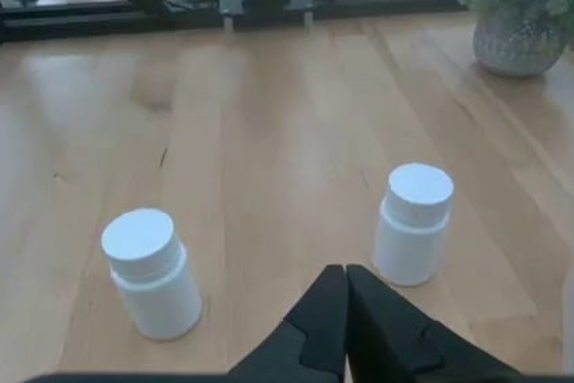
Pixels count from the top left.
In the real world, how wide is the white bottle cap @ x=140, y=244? About 33 mm.
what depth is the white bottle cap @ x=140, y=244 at About 213 mm.
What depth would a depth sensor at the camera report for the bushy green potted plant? About 394 mm.
